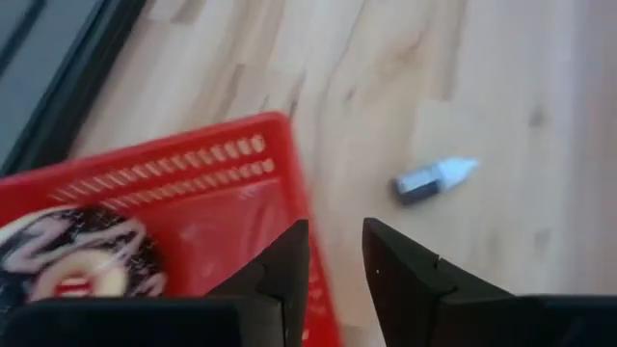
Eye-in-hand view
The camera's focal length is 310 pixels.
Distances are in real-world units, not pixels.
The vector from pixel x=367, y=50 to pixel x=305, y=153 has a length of 9cm.
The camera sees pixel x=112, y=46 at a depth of 24cm.
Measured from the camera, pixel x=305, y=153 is 20cm away.
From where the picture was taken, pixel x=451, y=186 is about 18cm away.
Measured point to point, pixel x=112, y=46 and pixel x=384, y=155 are 22cm apart.
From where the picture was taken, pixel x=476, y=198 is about 19cm away.
